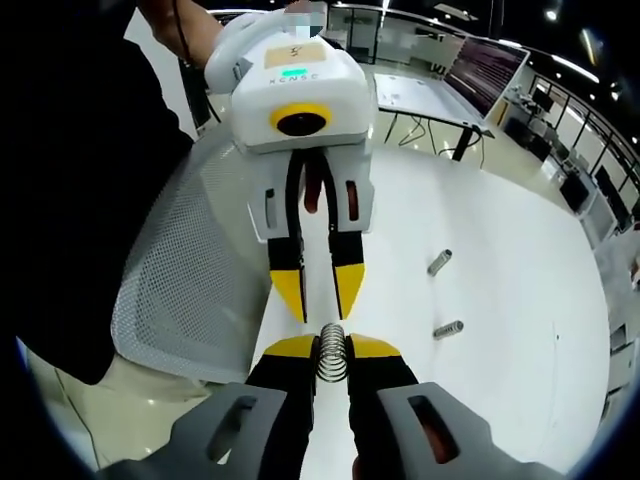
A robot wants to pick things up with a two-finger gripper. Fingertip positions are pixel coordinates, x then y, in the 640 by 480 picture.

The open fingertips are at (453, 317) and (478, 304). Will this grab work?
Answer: No

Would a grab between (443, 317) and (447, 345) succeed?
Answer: Yes

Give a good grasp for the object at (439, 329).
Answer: [[442, 317], [450, 344]]

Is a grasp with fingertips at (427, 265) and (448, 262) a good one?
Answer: Yes

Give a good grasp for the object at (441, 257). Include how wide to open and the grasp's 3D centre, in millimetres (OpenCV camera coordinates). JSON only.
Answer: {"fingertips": [[429, 255], [446, 272]], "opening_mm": 36, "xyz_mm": [158, 28, 275]}

